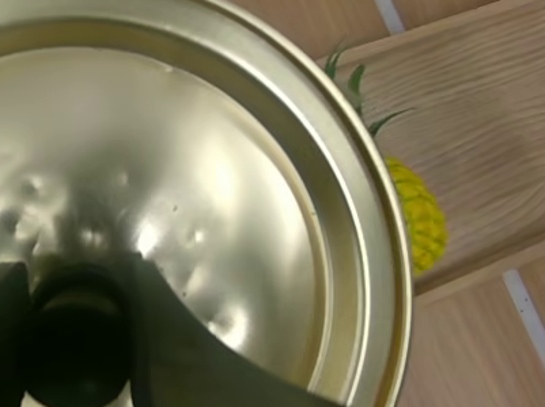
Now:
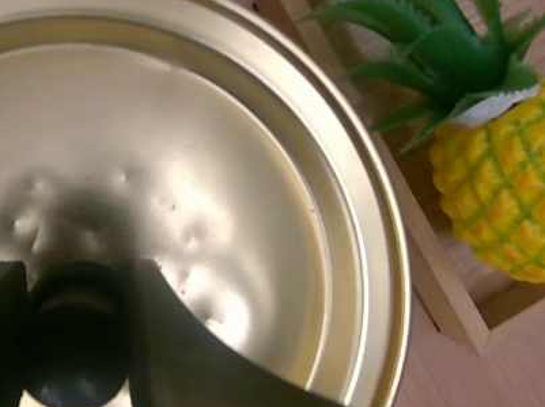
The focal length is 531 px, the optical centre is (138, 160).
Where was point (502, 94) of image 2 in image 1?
hidden
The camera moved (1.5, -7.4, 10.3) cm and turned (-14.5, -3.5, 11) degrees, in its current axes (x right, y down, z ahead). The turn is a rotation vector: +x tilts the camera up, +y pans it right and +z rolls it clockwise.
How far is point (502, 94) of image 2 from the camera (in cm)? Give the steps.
Same point in image 1: hidden, so can't triangulate
Depth ≈ 15.4 cm
